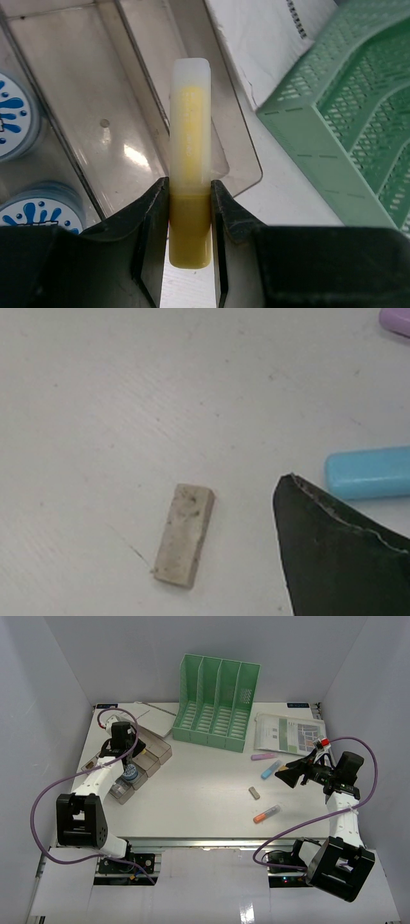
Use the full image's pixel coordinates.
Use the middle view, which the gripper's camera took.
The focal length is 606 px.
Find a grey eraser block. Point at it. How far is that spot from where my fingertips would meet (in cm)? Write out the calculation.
Where the fingertips would meet: at (107, 489), depth ≈ 14.9 cm
Grey eraser block: at (184, 533), depth ≈ 32.5 cm
Forward = object depth - fingertip depth = 32.5 - 14.9 = 17.6 cm
Right of the fingertips ≈ 3.4 cm
Down from the fingertips ≈ 4.3 cm
Total distance = √(forward² + right² + down²) = √(17.6² + 3.4² + 4.3²) = 18.4 cm
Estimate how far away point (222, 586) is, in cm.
31.5
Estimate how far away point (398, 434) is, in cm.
31.0
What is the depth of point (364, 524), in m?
0.109
